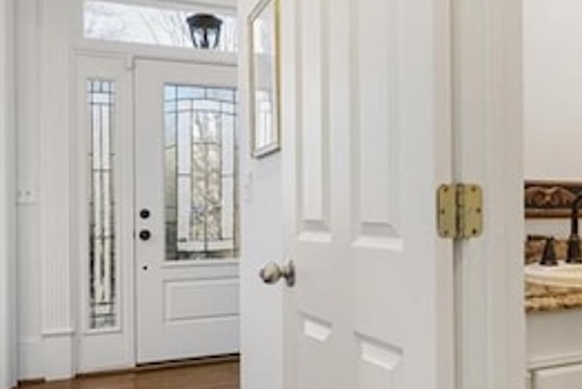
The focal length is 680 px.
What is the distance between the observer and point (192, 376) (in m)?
4.53

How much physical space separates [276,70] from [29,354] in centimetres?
296

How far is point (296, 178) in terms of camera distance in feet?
5.62

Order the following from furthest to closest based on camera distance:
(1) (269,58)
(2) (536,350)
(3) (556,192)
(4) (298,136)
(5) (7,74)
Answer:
1. (5) (7,74)
2. (1) (269,58)
3. (3) (556,192)
4. (4) (298,136)
5. (2) (536,350)

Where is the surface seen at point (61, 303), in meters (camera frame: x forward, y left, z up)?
(4.51, 1.38, -0.67)

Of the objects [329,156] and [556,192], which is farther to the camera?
[556,192]

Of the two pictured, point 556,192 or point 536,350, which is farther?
point 556,192

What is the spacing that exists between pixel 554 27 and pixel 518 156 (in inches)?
42.0

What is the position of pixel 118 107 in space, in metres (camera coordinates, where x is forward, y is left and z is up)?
(4.74, 1.09, 0.57)

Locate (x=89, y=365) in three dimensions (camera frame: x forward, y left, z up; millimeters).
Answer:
(4635, 1248, -1097)

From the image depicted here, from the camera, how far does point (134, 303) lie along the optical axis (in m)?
4.74

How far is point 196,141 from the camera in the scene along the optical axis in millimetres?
4914

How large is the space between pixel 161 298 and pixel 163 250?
0.33 metres

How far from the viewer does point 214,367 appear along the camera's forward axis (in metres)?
4.76

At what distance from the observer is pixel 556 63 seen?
2051mm

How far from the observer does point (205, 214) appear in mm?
4948

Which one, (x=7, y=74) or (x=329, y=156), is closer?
(x=329, y=156)

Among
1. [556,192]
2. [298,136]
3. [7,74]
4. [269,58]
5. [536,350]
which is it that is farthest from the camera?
[7,74]

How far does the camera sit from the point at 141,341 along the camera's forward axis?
15.6 ft

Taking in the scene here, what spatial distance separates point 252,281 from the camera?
280 centimetres

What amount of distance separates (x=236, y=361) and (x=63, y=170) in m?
1.72

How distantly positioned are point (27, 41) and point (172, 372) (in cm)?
225

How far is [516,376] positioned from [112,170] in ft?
12.9
